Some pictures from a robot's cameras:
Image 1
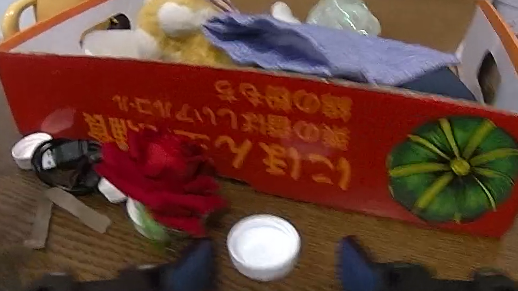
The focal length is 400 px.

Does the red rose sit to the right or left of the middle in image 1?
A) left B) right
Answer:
A
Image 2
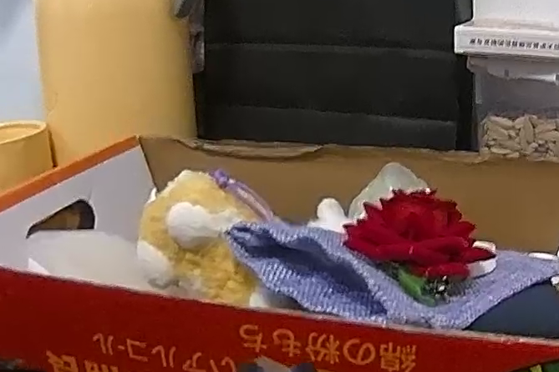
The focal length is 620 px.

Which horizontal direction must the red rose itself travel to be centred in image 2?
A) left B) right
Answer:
A
